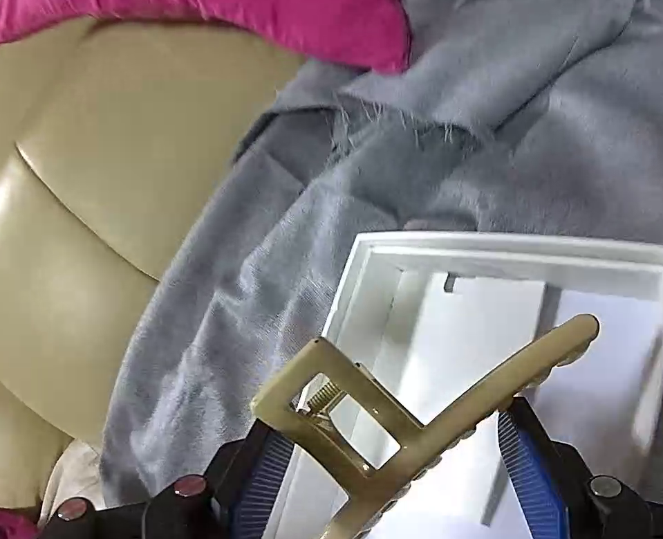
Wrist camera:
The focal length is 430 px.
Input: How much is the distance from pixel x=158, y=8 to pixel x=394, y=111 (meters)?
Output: I get 0.193 m.
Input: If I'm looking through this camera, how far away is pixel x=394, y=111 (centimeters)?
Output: 25.3 cm, roughly.
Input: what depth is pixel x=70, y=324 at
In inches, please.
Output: 13.0 in from the camera.
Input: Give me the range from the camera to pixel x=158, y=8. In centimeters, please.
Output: Maybe 25.3 cm.
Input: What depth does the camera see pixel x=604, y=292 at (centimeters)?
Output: Pixel x=604, y=292 sits about 13.6 cm away.
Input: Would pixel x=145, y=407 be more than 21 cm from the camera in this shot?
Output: yep
